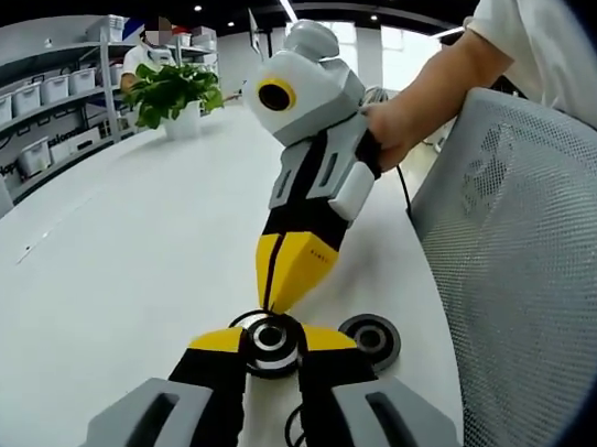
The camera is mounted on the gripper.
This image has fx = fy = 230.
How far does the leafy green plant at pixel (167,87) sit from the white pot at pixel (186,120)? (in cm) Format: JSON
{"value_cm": 13.7}
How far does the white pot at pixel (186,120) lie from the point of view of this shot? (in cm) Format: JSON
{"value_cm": 65.7}
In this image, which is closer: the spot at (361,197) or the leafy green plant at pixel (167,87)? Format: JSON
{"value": "spot at (361,197)"}
